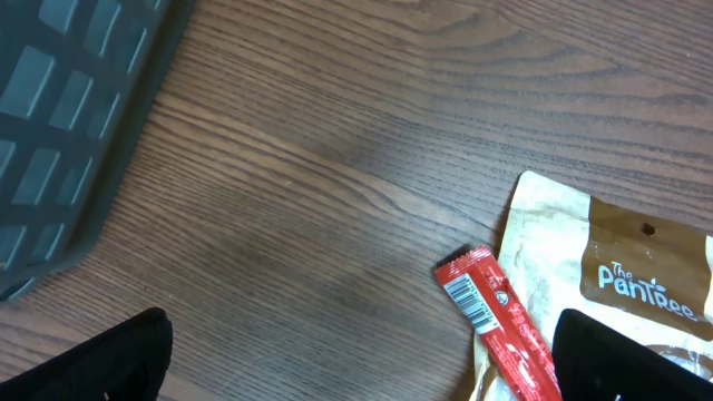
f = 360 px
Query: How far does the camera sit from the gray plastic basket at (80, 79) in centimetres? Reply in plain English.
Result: Somewhere near 15.3 cm.
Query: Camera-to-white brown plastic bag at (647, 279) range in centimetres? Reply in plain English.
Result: I'd estimate 19.7 cm.
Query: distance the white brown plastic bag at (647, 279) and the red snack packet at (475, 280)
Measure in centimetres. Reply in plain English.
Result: 9.4 cm or so.
